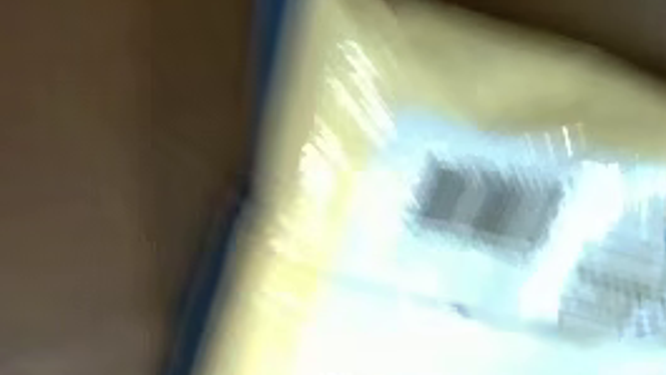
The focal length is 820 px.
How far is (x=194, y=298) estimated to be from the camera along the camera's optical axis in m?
0.206

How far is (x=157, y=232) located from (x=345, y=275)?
0.144ft

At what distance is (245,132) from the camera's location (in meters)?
0.186

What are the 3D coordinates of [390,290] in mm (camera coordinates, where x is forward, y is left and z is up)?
(194, -14, -24)

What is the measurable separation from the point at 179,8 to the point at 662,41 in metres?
0.107

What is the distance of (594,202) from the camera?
0.577ft

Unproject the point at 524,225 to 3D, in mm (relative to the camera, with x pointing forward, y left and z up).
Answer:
(180, -43, -9)

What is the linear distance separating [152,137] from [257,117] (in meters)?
0.023

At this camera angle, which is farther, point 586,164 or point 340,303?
point 340,303

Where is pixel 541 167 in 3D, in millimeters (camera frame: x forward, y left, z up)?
(172, -45, 4)

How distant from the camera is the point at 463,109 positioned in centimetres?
16.8

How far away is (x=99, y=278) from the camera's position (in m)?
0.202

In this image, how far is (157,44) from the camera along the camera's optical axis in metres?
0.176

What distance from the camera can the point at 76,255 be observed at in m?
0.199

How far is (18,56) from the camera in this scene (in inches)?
6.98

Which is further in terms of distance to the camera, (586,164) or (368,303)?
(368,303)

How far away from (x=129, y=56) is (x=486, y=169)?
78mm

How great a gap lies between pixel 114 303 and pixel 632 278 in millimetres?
123

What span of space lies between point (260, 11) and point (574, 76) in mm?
68

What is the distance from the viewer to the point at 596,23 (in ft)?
0.580
